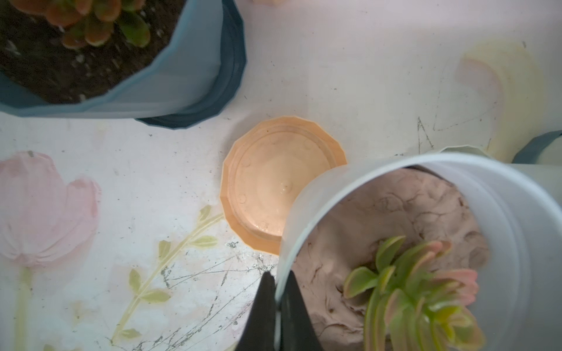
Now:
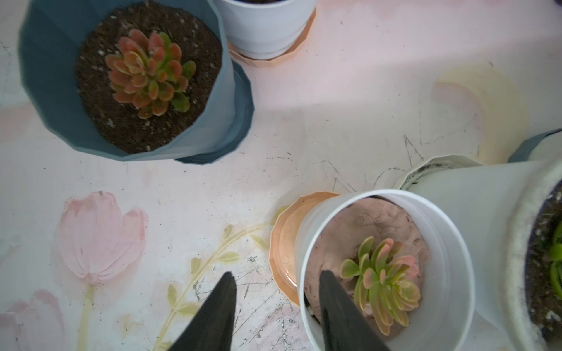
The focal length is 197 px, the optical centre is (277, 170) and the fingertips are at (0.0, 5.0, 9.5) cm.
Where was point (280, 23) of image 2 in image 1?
out of view
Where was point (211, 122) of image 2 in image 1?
[182, 66]
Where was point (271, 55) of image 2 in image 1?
out of view
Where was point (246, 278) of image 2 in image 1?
[225, 265]
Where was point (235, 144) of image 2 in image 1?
[219, 107]
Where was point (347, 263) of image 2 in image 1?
[358, 272]
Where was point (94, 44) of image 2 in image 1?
out of view
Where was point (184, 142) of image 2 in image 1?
[139, 91]
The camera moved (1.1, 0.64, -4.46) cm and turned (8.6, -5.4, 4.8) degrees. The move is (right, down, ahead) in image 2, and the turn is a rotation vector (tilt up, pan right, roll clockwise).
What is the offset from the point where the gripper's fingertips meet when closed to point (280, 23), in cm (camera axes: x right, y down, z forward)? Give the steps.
In image 1: out of view, so can't triangulate
Depth by eye: about 17.4 cm
Right of the camera: about 0.3 cm
Down from the camera: about -12.2 cm
From the fingertips = (right, down, depth) - fingertips = (0.3, -12.2, 17.4) - (0.0, 5.0, 9.5) = (0.3, -17.2, 7.9) cm
Between the fingers? no
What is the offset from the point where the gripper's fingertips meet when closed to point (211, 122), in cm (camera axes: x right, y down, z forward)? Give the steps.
In image 1: (182, 66)
Lens distortion: small, but non-square pixels can throw off triangulation
Depth by eye: about 14.7 cm
Right of the camera: about -4.9 cm
Down from the camera: about -3.4 cm
From the fingertips = (right, down, depth) - fingertips = (-4.9, -3.4, 14.7) - (0.0, 5.0, 9.5) = (-4.9, -8.4, 5.2) cm
Between the fingers? no
